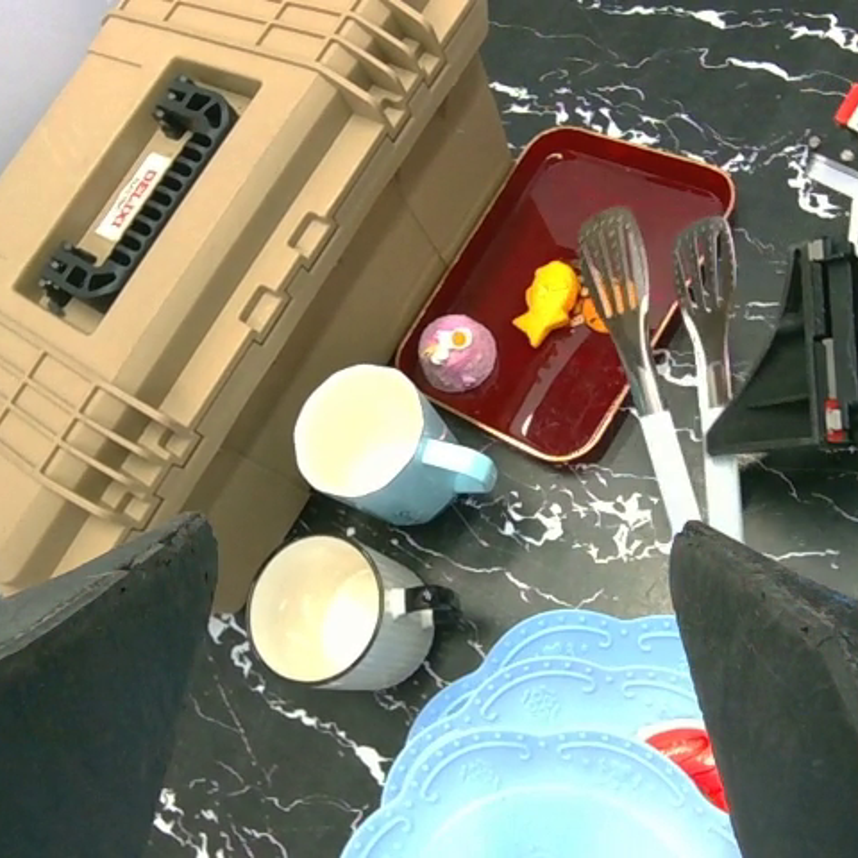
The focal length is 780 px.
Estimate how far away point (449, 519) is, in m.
0.537
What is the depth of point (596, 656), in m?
0.462
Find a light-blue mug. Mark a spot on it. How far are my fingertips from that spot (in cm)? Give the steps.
Where the fingertips would meet: at (440, 529), depth ≈ 14.9 cm
Light-blue mug: at (385, 460), depth ≈ 44.3 cm
Ahead = object depth - fingertip depth = 44.3 - 14.9 = 29.4 cm
Right of the fingertips ≈ -3.6 cm
Down from the fingertips ≈ -0.4 cm
Distance = √(ahead² + right² + down²) = √(29.4² + (-3.6)² + (-0.4)²) = 29.6 cm
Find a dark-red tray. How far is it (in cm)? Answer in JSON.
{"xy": [547, 401], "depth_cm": 53.7}
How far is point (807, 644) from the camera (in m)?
0.092
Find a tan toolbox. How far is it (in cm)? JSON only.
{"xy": [206, 245], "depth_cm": 39.8}
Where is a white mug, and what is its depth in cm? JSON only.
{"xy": [342, 612], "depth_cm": 44.0}
